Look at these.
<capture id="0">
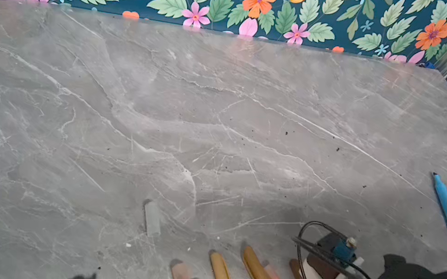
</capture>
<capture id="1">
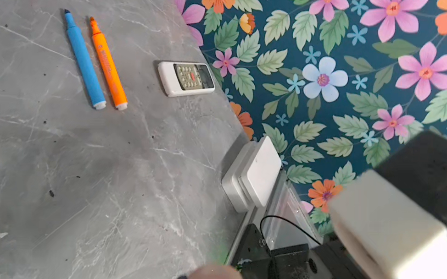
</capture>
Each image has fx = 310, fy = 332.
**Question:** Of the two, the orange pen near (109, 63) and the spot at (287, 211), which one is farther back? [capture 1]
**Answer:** The spot at (287, 211)

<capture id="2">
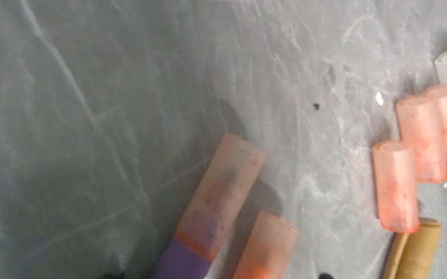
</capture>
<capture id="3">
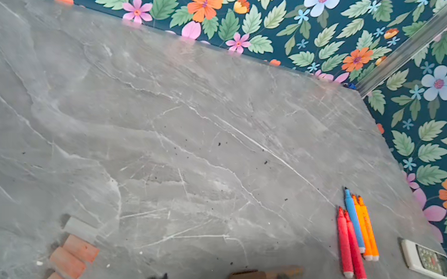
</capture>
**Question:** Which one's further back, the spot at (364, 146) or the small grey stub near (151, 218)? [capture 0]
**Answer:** The spot at (364, 146)

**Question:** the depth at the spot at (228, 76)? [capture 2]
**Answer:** 10.5 cm

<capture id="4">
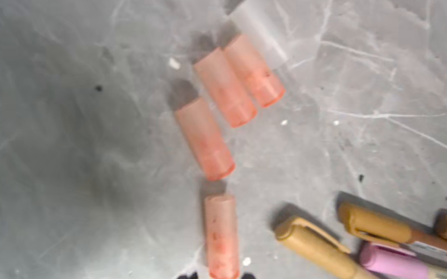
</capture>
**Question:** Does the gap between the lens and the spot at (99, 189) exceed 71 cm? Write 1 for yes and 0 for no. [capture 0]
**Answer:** 0

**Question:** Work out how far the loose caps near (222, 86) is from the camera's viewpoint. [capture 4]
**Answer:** 14.5 cm

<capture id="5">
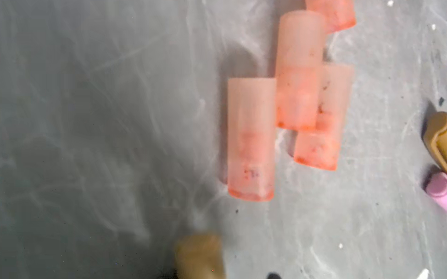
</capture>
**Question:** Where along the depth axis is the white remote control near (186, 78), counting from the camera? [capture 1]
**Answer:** 51.4 cm

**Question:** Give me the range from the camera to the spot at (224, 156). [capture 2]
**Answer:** 10.7 cm

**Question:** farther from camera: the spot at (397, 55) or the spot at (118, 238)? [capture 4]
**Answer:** The spot at (397, 55)

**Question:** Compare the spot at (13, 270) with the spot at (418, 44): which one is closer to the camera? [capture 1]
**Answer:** The spot at (13, 270)

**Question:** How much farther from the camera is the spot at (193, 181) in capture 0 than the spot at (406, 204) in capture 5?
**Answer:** 25.5 cm

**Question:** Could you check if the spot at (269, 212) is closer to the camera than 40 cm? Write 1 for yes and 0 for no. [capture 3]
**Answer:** 0

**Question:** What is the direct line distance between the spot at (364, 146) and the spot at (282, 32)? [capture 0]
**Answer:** 30.2 cm

